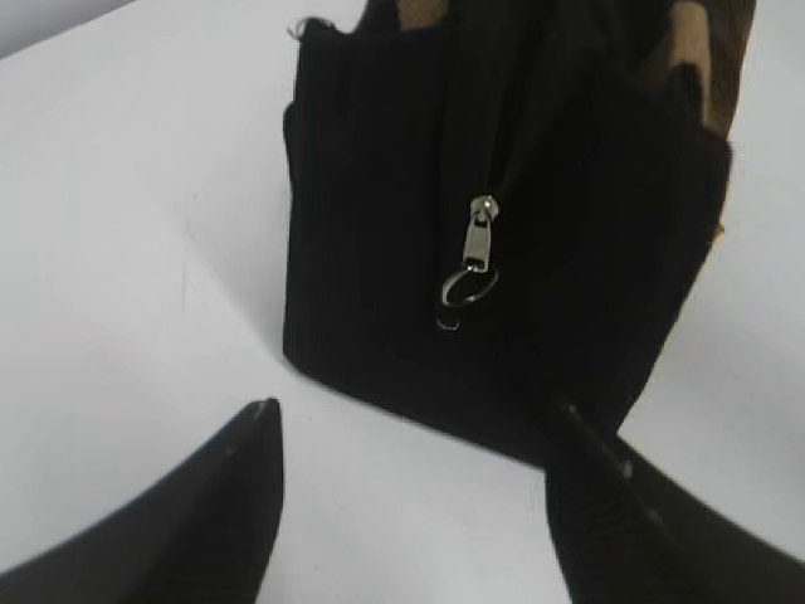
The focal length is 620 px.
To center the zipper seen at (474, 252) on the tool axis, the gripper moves 2 cm right and 1 cm up.
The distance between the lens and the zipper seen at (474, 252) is 22 cm.
